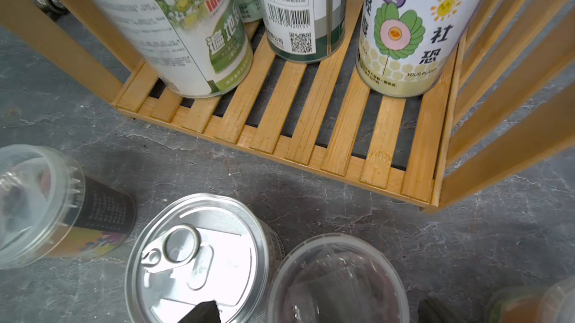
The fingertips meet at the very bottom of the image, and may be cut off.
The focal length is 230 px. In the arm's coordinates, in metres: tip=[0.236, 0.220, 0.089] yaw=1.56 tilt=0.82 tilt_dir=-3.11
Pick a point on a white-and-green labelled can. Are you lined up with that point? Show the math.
White-and-green labelled can: at (303, 12)
Where the gripper would land if lowered vertically: (320, 312)
Error right in the image ≈ -0.013 m
Error up in the image ≈ 0.186 m
Image right, in the arm's axes = (cos(yaw), sin(yaw)) = (cos(1.56), sin(1.56)) = (0.011, 1.000)
Image up, in the arm's axes = (-sin(yaw), cos(yaw)) = (-1.000, 0.011)
Move = error right × image right + error up × image up = -0.013 × (0.011, 1.000) + 0.186 × (-1.000, 0.011) = (-0.186, -0.011) m
Target = tip + move = (0.236, 0.220) + (-0.186, -0.011) = (0.050, 0.209) m
Distance to move = √((-0.186)² + (-0.011)²) = 0.186 m
Lined up (within 0.02 m)? 0.186 ≥ 0.02, so no
